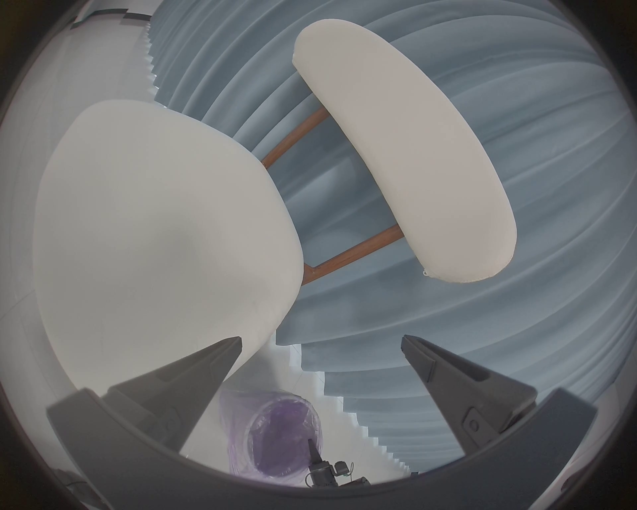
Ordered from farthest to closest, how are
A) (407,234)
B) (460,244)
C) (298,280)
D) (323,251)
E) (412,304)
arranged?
(323,251), (412,304), (298,280), (407,234), (460,244)

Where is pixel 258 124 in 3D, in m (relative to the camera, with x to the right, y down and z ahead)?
(-0.150, -0.330, 0.354)

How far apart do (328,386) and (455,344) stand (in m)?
0.597

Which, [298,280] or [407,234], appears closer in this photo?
[407,234]

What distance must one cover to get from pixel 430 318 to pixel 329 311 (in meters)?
0.310

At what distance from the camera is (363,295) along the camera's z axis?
474 millimetres

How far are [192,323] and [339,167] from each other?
15.26 inches

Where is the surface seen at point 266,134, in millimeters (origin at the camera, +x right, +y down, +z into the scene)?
(-134, -315, 379)

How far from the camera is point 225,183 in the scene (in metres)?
0.230

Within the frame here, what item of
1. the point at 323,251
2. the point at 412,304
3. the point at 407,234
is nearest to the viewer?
the point at 407,234

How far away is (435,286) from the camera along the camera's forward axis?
1.160 feet

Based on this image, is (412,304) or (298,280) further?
(412,304)

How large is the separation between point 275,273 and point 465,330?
513 millimetres

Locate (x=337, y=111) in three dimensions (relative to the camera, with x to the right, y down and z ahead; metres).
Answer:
(0.036, -0.264, 0.257)

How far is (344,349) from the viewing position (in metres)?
0.573

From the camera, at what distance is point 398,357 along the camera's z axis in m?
0.446

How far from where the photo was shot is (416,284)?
1.267 ft

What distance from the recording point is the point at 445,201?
0.623 feet

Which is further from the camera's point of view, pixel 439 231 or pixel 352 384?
pixel 352 384

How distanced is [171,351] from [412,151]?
37.3cm

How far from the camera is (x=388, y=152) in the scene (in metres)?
0.239

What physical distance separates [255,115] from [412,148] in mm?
371

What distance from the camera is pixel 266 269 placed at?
0.788 ft
